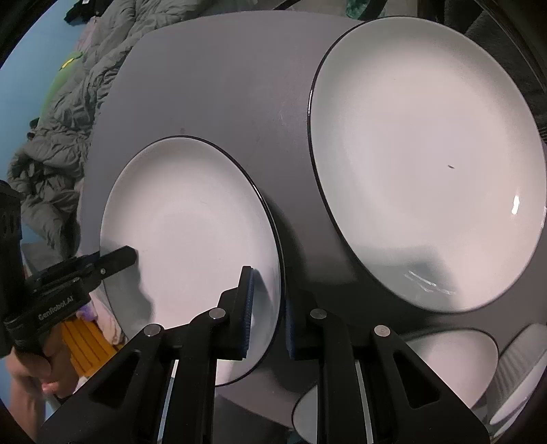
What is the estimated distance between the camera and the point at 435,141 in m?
0.087

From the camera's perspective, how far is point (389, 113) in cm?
9.1

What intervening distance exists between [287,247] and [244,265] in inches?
1.25

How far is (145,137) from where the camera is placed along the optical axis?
0.561 feet

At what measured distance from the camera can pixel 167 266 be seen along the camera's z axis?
0.151 m

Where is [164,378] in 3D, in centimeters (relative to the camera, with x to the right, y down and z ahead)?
(-3.4, 5.3, 5.1)

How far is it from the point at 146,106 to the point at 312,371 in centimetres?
29.1

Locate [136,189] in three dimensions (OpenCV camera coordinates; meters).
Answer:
(-0.104, -0.026, 0.146)

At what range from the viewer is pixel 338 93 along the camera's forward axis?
0.086 m

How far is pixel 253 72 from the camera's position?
0.130m

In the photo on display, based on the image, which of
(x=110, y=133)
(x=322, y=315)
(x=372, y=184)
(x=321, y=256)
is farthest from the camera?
(x=110, y=133)

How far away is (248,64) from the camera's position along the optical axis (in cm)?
13.0

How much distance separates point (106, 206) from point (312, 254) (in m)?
0.167

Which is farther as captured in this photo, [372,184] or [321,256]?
[321,256]

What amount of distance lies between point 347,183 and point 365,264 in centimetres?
3.9

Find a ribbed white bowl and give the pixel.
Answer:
(523, 362)

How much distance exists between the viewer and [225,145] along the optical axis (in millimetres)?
143

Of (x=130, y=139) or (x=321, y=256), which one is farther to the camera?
(x=130, y=139)
